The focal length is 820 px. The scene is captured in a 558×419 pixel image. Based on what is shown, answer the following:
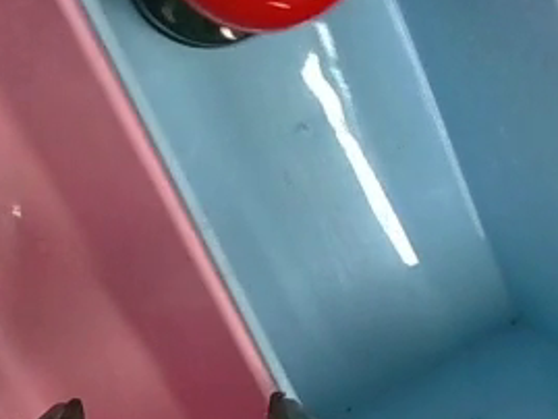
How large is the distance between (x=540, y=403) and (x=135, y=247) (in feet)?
0.354

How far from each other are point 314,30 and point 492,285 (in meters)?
0.087

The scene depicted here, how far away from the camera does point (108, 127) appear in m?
0.204

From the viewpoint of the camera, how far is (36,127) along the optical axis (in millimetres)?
200

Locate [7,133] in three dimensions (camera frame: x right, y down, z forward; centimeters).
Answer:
(-6.7, -1.9, 19.9)

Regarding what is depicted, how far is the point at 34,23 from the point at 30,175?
3.6 centimetres

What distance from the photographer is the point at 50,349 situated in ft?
0.692

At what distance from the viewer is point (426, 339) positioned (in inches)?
9.21

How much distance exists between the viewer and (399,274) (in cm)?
22.9

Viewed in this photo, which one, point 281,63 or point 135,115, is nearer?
point 135,115

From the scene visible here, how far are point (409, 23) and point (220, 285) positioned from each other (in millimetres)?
100

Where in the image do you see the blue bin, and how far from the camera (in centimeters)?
(417,334), 23.3 centimeters

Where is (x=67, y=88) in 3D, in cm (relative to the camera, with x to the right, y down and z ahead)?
(-5.2, -3.0, 20.0)

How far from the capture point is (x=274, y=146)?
21.4 centimetres

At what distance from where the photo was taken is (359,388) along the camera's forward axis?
0.761ft

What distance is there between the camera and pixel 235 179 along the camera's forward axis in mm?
214

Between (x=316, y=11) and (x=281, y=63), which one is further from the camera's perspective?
(x=281, y=63)

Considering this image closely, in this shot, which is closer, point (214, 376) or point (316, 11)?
point (316, 11)
